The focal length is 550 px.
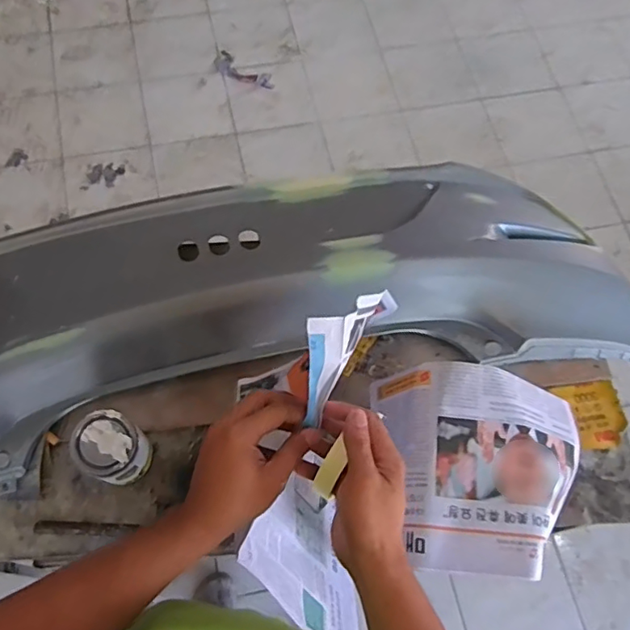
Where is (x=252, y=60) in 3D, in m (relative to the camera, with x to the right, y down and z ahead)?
(-0.254, -0.960, 2.304)

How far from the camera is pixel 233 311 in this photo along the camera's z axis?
3.038ft

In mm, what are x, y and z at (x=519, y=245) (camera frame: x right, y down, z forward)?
(368, -117, 1071)

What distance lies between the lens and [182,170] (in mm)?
2013

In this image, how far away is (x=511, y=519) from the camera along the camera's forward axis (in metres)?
0.683

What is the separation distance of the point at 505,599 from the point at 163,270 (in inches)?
48.14

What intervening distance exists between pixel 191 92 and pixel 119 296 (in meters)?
1.453

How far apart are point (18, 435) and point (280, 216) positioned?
0.615 metres

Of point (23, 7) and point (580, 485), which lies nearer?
point (580, 485)

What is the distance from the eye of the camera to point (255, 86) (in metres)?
2.250

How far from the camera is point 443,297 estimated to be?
39.05 inches

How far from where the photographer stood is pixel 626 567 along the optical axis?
4.850 feet

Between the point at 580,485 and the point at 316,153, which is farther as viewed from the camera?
the point at 316,153

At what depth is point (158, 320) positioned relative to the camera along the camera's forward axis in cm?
89.9

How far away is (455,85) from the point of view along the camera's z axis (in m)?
2.379

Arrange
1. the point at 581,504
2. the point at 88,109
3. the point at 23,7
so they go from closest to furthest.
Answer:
the point at 581,504
the point at 88,109
the point at 23,7

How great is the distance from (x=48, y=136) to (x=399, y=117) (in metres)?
1.302

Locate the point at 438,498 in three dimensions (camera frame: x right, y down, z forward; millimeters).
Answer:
(155, 234, 684)

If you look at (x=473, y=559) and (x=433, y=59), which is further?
(x=433, y=59)

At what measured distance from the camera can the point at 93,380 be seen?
880 millimetres

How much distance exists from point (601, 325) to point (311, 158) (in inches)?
52.06

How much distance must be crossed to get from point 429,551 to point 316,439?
0.286 m

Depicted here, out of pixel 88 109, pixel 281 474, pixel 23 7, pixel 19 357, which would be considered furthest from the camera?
pixel 23 7
